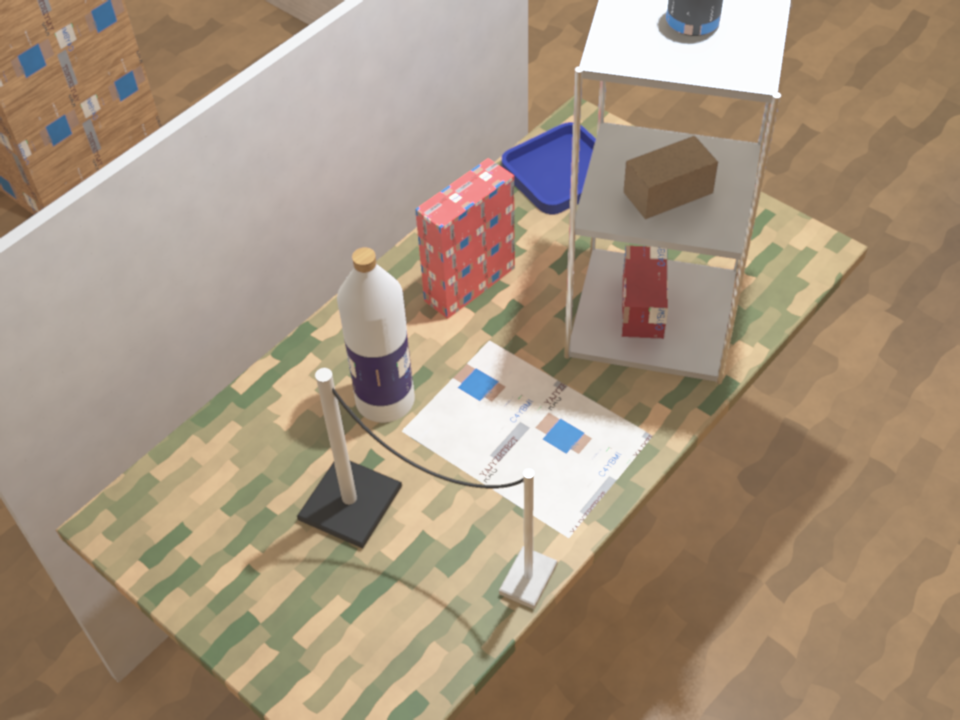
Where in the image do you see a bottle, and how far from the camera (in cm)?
(376, 340), 169.3 cm

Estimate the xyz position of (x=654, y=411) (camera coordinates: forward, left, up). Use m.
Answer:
(1.841, -0.255, -0.075)

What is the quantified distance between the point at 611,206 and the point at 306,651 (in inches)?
28.19

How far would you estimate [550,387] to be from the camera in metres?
1.873

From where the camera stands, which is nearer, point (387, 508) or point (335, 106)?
point (387, 508)

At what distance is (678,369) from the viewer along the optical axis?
187.1 centimetres

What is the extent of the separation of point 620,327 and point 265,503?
0.596m

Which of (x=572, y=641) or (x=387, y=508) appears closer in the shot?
(x=387, y=508)

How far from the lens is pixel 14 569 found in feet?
8.116

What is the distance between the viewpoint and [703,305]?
1946mm

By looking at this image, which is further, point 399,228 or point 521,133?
point 521,133

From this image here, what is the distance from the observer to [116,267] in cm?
174.9

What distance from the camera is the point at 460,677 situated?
1596 mm

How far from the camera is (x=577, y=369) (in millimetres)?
1893

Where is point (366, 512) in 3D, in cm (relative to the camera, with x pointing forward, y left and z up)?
(173.2, 15.6, -21.0)

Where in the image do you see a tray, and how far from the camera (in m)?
(549, 167), 2.159 m

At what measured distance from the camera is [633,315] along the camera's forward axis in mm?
1870

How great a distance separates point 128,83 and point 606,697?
1.800 m

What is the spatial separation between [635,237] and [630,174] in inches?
3.37
